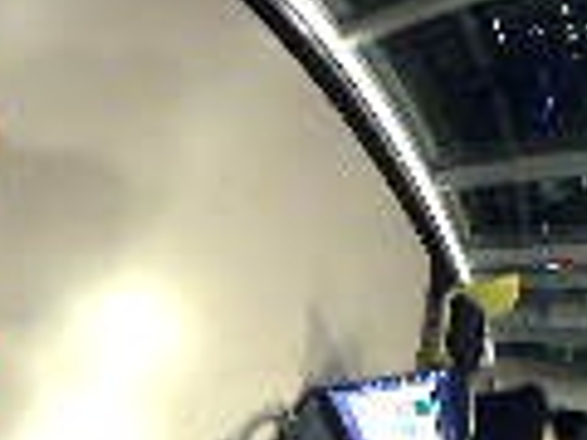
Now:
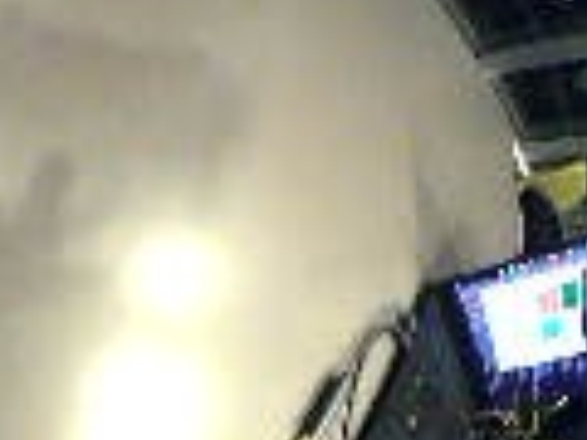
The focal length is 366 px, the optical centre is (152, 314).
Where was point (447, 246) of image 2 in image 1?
[334, 361]
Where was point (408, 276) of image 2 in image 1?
[292, 381]
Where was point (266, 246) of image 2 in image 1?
[188, 363]
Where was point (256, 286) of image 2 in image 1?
[179, 386]
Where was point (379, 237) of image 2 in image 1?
[271, 356]
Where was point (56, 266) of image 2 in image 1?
[71, 367]
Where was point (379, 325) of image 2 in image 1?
[264, 414]
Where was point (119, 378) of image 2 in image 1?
[94, 431]
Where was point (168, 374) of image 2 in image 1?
[121, 431]
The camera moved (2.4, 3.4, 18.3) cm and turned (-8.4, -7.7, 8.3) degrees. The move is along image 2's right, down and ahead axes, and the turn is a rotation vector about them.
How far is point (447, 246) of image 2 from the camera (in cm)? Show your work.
Same point in image 1: (334, 361)
Lens distortion: too large to triangulate
Depth by eye ~ 41.9 cm
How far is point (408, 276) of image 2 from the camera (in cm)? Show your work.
Same point in image 1: (292, 381)
Lens distortion: too large to triangulate
Depth by eye ~ 36.6 cm
